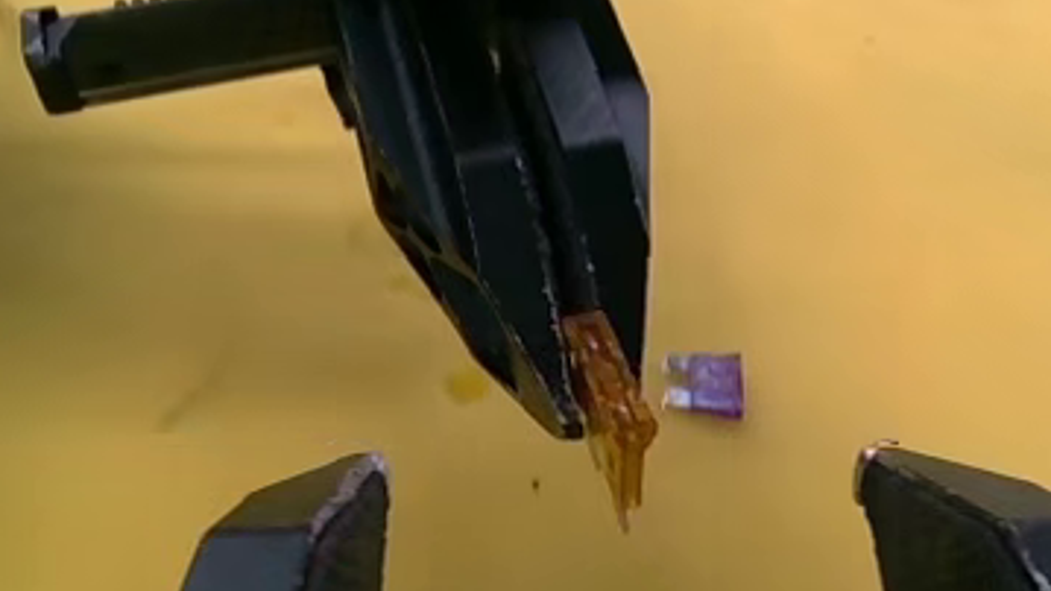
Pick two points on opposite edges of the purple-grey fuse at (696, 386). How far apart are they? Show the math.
True size: about 1.8 cm
Edges: (666, 386), (742, 386)
Size in the image = 742 - 666 = 76 px
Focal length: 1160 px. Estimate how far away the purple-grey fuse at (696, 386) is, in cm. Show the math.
Distance = focal length * true size / size in the image = 1160 * 1.8 / 76 = 27.5 cm
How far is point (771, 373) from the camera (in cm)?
27.8
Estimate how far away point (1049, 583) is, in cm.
7.1
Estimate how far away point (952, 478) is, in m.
0.09
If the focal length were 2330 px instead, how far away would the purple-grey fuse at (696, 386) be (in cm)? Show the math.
Distance = focal length * true size / size in the image = 2330 * 1.8 / 76 = 55.2 cm
